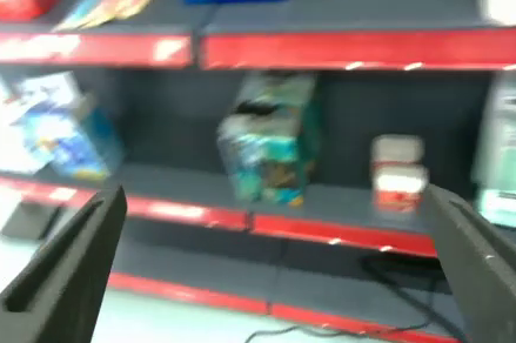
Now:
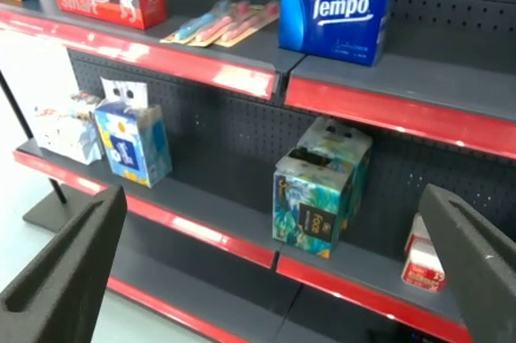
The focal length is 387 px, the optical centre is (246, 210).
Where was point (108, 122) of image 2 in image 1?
[44, 123]
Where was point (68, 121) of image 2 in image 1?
[6, 130]
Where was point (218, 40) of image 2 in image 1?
[122, 10]
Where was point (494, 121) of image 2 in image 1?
[425, 34]
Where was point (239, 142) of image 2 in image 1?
[185, 107]
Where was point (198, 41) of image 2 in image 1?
[99, 18]
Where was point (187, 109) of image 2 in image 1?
[122, 85]
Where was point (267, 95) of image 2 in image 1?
[188, 62]
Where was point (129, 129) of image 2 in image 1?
[68, 125]
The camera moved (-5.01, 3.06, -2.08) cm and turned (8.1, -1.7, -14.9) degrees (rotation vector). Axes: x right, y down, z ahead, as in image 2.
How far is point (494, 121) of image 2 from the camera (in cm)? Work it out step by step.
Match in image 1: (425, 34)
Lens distortion: small
Without the rotation = (425, 34) rotated by (-8.1, 1.7, 14.9) degrees = (462, 144)
Disparity in x = 462 - 494 = -32 px
Pixels from centre = 462 - 246 = 216 px
Depth = (focal length · move right - pixels from centre · move ahead) / disparity = (387 · (-5.01) - 216 · (-2.08)) / (-32) = (-1938.87 - (-449.28)) / (-32) = -1489.59 / (-32) = 46.5 cm
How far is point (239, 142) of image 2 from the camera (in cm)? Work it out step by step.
Match in image 1: (185, 107)
Lens distortion: small
Without the rotation = (185, 107) rotated by (-8.1, 1.7, 14.9) degrees = (219, 153)
Disparity in x = 219 - 239 = -20 px
Pixels from centre = 219 - 246 = -27 px
Depth = (focal length · move right - pixels from centre · move ahead) / disparity = (387 · (-5.01) - (-27) · (-2.08)) / (-20) = (-1938.87 - 56.16) / (-20) = -1995.03 / (-20) = 99.8 cm
